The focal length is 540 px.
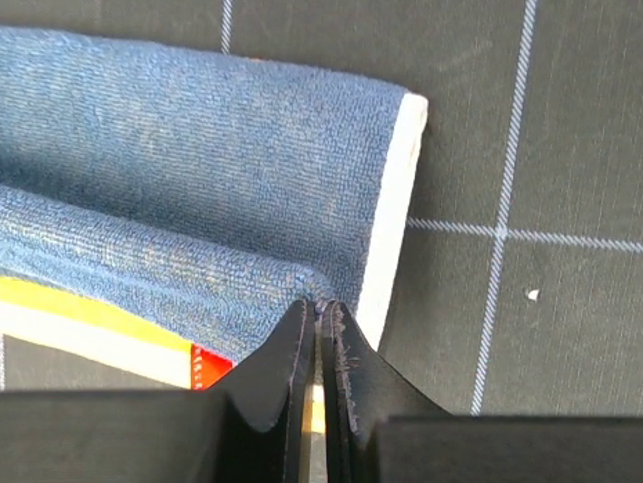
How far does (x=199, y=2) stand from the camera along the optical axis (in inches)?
7.95

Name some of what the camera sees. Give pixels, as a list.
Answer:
- red tag (212, 367)

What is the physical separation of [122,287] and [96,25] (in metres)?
0.113

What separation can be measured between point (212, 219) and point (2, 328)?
0.432 ft

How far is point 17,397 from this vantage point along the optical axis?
0.035 metres

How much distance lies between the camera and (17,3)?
22.6cm

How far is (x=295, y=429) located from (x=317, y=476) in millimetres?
132

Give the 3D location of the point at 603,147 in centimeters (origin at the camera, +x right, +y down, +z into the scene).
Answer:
(8.8, -2.9, 16.8)

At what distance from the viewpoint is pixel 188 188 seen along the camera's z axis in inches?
7.22

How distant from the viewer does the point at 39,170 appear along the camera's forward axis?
0.204 meters

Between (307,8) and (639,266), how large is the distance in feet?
0.458

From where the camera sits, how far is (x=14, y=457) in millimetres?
32

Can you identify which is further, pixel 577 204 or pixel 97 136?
pixel 97 136

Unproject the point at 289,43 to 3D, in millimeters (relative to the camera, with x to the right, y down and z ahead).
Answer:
(-11, -70, 194)

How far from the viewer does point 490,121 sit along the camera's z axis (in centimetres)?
17.7

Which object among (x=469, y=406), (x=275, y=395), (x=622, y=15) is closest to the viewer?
(x=275, y=395)

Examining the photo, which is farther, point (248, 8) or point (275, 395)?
point (248, 8)

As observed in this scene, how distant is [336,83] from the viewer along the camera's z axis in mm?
170
